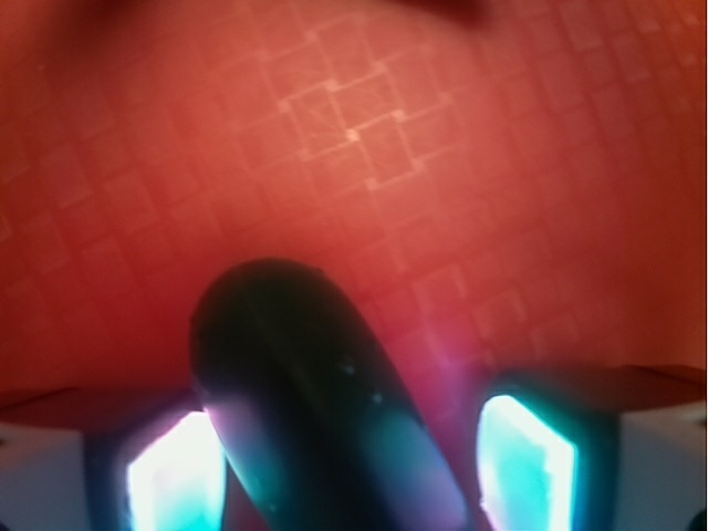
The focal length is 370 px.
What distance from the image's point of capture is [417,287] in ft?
0.230

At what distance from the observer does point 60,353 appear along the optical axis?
67 millimetres

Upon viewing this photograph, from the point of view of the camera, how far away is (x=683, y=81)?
0.067m

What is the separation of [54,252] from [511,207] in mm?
86

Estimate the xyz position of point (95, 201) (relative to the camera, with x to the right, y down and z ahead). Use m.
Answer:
(-0.043, -0.012, 0.064)

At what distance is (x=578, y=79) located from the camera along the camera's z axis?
6.6cm

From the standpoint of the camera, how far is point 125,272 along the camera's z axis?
2.59 inches

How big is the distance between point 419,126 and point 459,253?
0.082 ft

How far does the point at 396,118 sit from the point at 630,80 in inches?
1.95

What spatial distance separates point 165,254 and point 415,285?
0.047m

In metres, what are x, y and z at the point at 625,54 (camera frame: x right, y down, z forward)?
(0.058, -0.044, 0.066)

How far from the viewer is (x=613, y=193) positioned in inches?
2.76

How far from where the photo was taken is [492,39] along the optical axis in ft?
0.212

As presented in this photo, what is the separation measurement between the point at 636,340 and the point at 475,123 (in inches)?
2.33

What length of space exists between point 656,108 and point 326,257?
7.5 cm

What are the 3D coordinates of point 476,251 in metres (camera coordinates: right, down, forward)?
(0.027, -0.004, 0.070)

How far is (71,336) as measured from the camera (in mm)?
67

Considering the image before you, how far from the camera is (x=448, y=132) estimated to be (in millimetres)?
66
